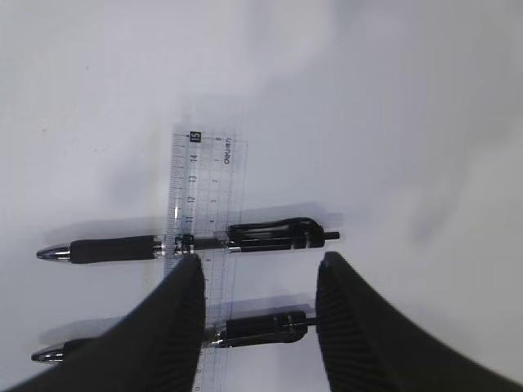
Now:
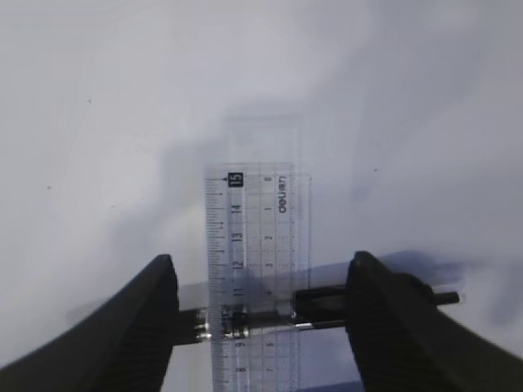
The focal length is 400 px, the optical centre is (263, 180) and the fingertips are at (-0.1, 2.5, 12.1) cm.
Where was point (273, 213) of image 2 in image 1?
[220, 164]
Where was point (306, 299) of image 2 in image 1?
[238, 230]
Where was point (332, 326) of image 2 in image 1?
[255, 250]
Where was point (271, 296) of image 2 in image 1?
[213, 225]
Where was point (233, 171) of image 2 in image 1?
[194, 131]
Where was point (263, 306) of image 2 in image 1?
[206, 233]
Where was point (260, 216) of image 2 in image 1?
[210, 165]
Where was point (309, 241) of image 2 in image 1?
[242, 190]
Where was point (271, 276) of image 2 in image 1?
[214, 209]
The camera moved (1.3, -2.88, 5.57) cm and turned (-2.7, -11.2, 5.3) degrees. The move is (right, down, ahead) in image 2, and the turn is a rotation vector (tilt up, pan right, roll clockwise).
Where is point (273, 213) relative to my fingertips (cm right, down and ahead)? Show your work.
Same point in image 1: (220, 164)
Lens distortion: small
Corrected for the turn = (220, 164) rotated by (2.7, 11.2, -5.3) degrees = (296, 146)
Disparity in y = 146 − 213 = -67 px
Pixels from centre = 146 − 180 = -34 px
Depth = (focal length × move down − pixels from centre × move ahead) / disparity = (400 × (-2.88) − (-34) × 5.57) / (-67) = (-1152 − (-189.38)) / (-67) = -962.62 / (-67) = 14.4 cm
Right of the camera = (x − centre x) × depth / focal length = (273 − 263) × 14.4 / 400 = 0.4 cm
Down from the camera = (y − centre y) × depth / focal length = (213 − 180) × 14.4 / 400 = 1.2 cm
From the fingertips = (right, down, depth) − fingertips = (0.4, 1.2, 14.4) − (-0.1, 2.5, 12.1) = (0.5, -1.3, 2.3) cm
Between the fingers? no
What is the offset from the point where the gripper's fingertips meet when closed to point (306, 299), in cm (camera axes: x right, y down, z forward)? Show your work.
Same point in image 1: (238, 230)
Lens distortion: small
Corrected for the turn = (238, 230) rotated by (2.7, 11.2, -5.3) degrees = (320, 210)
Disparity in y = 210 − 299 = -89 px
Pixels from centre = 210 − 180 = 30 px
Depth = (focal length × move down − pixels from centre × move ahead) / disparity = (400 × (-2.88) − 30 × 5.57) / (-89) = (-1152 − 167.1) / (-89) = -1319.1 / (-89) = 14.8 cm
Right of the camera = (x − centre x) × depth / focal length = (306 − 263) × 14.8 / 400 = 1.6 cm
Down from the camera = (y − centre y) × depth / focal length = (299 − 180) × 14.8 / 400 = 4.4 cm
From the fingertips = (right, down, depth) − fingertips = (1.6, 4.4, 14.8) − (-0.1, 2.5, 12.1) = (1.7, 1.9, 2.7) cm
Between the fingers? no
